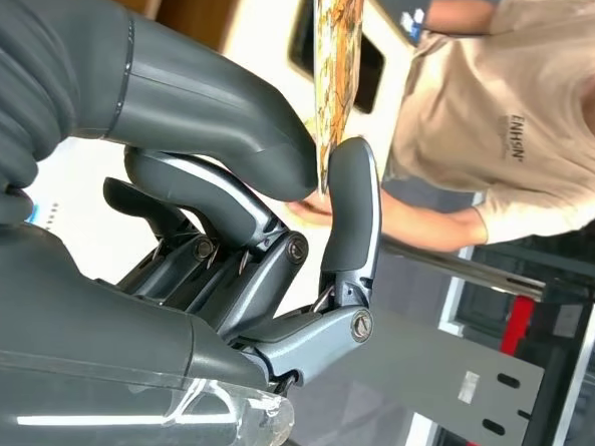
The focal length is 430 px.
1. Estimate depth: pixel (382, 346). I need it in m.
1.081 m
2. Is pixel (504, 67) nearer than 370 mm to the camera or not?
nope
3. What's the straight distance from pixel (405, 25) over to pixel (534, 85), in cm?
37.7 cm
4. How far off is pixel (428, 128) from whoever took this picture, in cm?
91.2 cm
